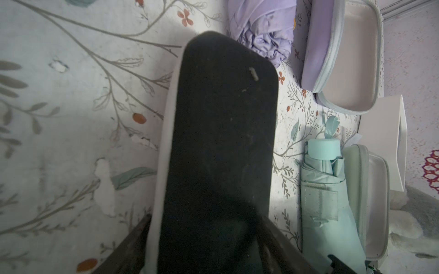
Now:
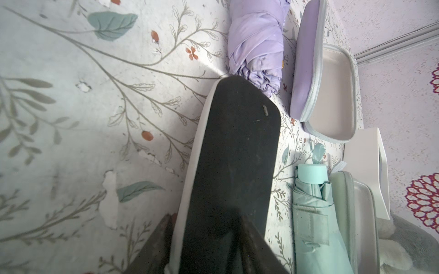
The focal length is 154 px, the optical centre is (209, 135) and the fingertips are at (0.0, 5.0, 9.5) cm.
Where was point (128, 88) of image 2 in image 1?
[112, 64]
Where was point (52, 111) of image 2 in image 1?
[25, 97]
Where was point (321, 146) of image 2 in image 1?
[335, 118]
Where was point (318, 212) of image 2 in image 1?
[328, 188]
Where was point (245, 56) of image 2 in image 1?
[249, 16]
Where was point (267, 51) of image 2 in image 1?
[276, 6]
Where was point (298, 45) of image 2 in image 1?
[314, 1]
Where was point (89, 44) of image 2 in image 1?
[58, 12]
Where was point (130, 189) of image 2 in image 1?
[125, 176]
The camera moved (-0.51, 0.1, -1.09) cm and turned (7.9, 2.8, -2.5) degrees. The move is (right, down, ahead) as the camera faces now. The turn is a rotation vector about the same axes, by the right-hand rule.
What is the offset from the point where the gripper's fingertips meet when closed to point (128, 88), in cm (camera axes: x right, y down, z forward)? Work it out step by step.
Same point in image 1: (112, 64)
Lens distortion: small
Without the rotation = (112, 64) rotated by (-7.9, -2.8, 2.5) degrees = (110, 82)
Disparity in x = 110 − 128 = -18 px
Pixels from centre = 110 − 209 = -99 px
Depth = (focal length × move right − pixels from centre × move ahead) ÷ disparity = (154 × (-0.51) − (-99) × (-1.09)) ÷ (-18) = (-78.54 − 107.91) ÷ (-18) = -186.45 ÷ (-18) = 10.4 cm
Right of the camera = (x − centre x) × depth ÷ focal length = (128 − 209) × 10.4 ÷ 154 = -5.5 cm
Down from the camera = (y − centre y) × depth ÷ focal length = (88 − 135) × 10.4 ÷ 154 = -3.2 cm
Offset = (right, down, depth) − fingertips = (-5.5, -3.2, 10.4) − (0.0, 5.0, 9.5) = (-5.5, -8.2, 0.9) cm
Would closing now pinch that exact spot? no
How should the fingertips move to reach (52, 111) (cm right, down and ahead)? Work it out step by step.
Same point in image 1: (25, 97)
Lens distortion: small
Without the rotation = (25, 97) rotated by (-7.9, -2.8, 2.5) degrees = (13, 109)
Disparity in x = 13 − 52 = -39 px
Pixels from centre = 13 − 209 = -196 px
Depth = (focal length × move right − pixels from centre × move ahead) ÷ disparity = (154 × (-0.51) − (-196) × (-1.09)) ÷ (-39) = (-78.54 − 213.64) ÷ (-39) = -292.18 ÷ (-39) = 7.5 cm
Right of the camera = (x − centre x) × depth ÷ focal length = (52 − 209) × 7.5 ÷ 154 = -7.6 cm
Down from the camera = (y − centre y) × depth ÷ focal length = (111 − 135) × 7.5 ÷ 154 = -1.2 cm
Offset = (right, down, depth) − fingertips = (-7.6, -1.2, 7.5) − (0.0, 5.0, 9.5) = (-7.6, -6.2, -2.0) cm
Would closing now pinch that exact spot? no
